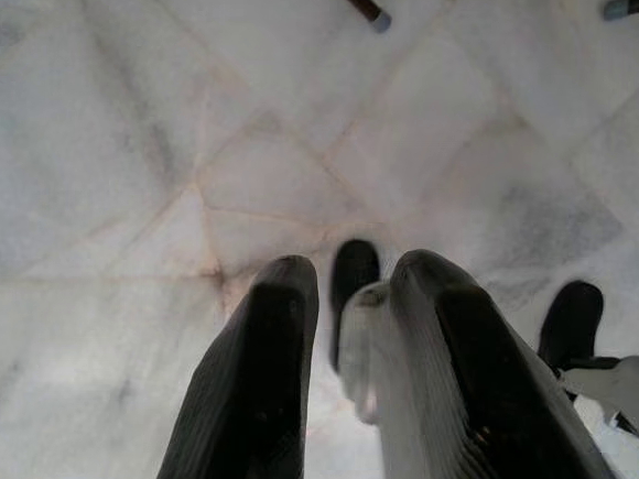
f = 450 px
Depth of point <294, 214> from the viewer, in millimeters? 656
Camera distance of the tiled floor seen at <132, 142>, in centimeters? 65.0
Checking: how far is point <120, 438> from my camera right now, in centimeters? 66.8
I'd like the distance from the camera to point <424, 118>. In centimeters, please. 65.2
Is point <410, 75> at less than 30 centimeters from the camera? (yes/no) No
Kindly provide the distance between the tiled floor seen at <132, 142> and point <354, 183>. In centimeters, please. 32.7
